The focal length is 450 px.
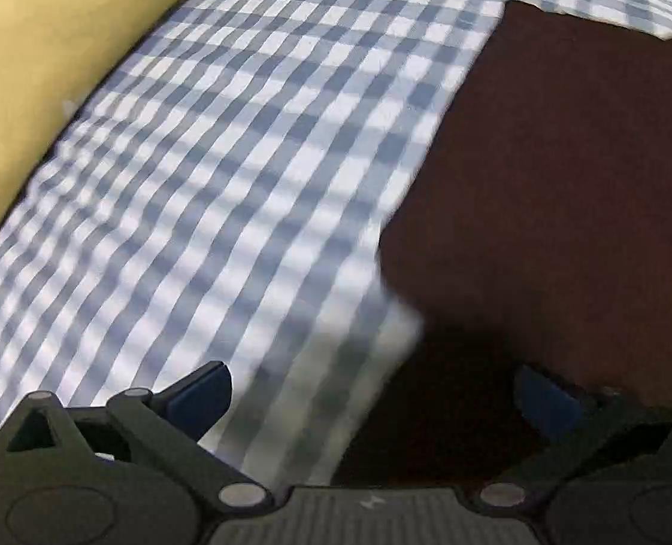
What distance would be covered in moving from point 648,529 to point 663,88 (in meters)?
0.299

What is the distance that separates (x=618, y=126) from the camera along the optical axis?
0.211 metres

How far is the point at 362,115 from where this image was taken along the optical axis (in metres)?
0.259

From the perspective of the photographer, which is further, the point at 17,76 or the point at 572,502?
the point at 17,76

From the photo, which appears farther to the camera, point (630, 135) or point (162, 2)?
point (162, 2)

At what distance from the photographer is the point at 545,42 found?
247 millimetres

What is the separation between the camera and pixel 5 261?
0.261 metres

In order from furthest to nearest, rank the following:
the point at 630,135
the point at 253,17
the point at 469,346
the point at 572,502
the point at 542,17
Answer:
the point at 253,17 > the point at 542,17 > the point at 630,135 > the point at 469,346 > the point at 572,502

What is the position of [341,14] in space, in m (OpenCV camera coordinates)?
(0.001, -0.210, 0.319)

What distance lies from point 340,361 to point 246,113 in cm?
17.7

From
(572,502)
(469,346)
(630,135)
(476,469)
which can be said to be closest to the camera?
(572,502)

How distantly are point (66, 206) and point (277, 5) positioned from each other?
0.245 metres

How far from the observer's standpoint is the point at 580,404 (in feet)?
0.307

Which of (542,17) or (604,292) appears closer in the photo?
(604,292)

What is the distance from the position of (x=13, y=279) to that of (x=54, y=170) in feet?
0.310

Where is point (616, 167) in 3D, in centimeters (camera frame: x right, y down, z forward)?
(14.9, -5.6, 19.9)

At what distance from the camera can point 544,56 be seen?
0.788 ft

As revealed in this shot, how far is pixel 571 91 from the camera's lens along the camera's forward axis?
225 mm

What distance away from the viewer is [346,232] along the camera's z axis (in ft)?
0.732

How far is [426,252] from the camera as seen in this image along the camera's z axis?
0.194 metres

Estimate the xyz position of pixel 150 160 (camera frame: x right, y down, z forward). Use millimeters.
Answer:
(-126, -74, 274)

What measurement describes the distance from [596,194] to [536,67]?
0.098 metres

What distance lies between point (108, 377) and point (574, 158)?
0.271 m
